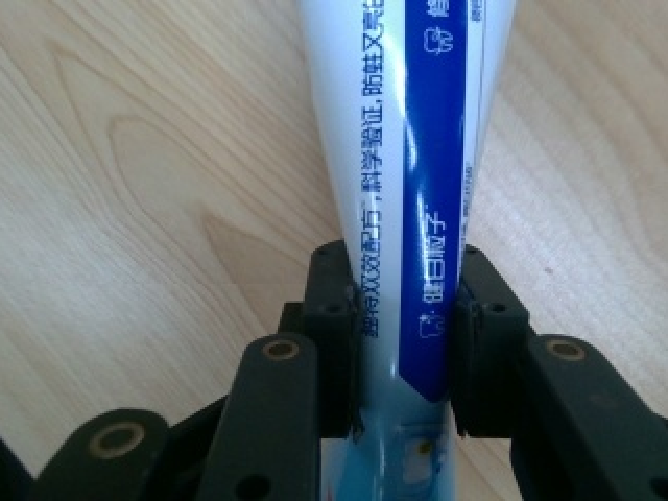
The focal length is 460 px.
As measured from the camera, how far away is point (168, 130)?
0.478 ft

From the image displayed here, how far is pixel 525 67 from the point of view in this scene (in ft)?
0.449

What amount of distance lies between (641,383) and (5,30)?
9.09 inches

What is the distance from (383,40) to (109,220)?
4.42 inches

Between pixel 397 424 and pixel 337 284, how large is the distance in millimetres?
28

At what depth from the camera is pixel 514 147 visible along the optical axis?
0.138m

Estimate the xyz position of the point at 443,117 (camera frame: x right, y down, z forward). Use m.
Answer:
(0.018, -0.022, 0.074)

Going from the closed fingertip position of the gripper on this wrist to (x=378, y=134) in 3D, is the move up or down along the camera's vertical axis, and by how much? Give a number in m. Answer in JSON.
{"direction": "up", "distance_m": 0.026}

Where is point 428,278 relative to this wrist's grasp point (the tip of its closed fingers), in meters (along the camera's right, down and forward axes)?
(0.003, -0.001, -0.032)

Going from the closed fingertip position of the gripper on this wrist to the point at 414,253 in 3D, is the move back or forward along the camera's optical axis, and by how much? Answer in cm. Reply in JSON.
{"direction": "back", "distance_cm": 3.3}

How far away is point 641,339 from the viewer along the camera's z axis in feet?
0.451

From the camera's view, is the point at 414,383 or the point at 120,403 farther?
the point at 120,403

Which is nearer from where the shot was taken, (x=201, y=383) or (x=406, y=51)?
(x=406, y=51)

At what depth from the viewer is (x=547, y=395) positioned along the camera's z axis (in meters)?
0.062

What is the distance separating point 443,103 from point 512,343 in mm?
41

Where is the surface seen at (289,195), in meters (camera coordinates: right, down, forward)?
(-0.014, -0.017, 0.144)

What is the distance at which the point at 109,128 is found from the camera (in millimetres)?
147

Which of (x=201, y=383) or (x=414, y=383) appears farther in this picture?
(x=201, y=383)

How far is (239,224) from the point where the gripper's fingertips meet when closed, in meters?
0.057

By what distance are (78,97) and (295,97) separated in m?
0.070

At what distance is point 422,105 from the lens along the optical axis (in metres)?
0.074

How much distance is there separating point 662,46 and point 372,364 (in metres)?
0.135

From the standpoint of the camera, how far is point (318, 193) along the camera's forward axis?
0.143m

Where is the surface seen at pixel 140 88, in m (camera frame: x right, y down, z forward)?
(-0.061, -0.051, 0.146)

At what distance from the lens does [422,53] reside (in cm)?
7.2
